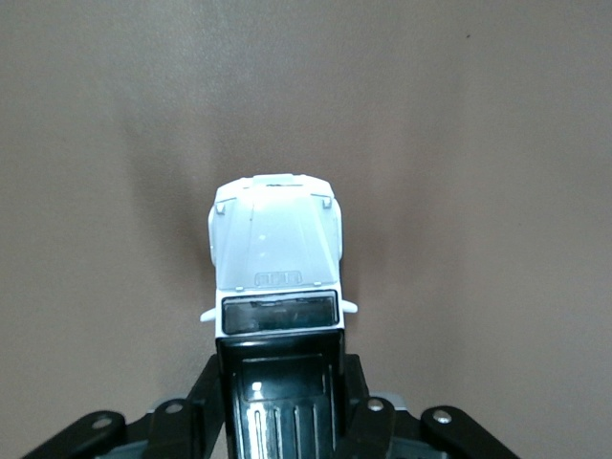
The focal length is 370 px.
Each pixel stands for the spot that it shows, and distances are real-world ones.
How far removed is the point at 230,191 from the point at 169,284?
5.9 cm

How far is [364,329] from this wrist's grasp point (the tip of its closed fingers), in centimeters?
4.4

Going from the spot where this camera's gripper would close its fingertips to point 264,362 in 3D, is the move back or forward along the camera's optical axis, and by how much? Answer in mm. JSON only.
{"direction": "back", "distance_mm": 33}

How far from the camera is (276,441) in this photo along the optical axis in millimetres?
131

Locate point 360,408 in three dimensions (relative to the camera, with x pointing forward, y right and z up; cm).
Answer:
(11.3, 1.6, -5.4)

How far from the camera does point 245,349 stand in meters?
0.130

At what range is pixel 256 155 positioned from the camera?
0.161 meters

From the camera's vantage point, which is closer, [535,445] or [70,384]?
[70,384]

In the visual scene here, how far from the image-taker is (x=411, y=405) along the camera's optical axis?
191mm

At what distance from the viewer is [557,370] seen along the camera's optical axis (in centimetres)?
19.5

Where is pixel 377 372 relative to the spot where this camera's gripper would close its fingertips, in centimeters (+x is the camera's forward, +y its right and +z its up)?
(2.1, 4.5, -0.7)

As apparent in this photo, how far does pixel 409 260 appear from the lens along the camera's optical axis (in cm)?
17.6

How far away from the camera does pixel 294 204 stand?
138 millimetres

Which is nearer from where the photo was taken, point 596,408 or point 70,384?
point 70,384

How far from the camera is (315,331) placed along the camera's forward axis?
13.3 cm

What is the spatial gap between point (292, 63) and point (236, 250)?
0.082 meters

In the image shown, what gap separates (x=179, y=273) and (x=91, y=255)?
3.9 cm

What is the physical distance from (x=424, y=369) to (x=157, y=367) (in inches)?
5.16

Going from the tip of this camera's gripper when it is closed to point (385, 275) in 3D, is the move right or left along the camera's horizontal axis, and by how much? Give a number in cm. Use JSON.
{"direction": "right", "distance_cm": 4.7}

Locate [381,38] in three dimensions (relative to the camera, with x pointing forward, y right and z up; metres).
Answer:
(0.157, 0.031, 0.083)

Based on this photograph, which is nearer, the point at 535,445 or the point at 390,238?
the point at 390,238

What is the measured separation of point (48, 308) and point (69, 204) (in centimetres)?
4.9

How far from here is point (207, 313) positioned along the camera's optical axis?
155mm

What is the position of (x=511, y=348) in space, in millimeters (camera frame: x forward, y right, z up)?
(190, 105, -59)

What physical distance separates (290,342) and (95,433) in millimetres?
63
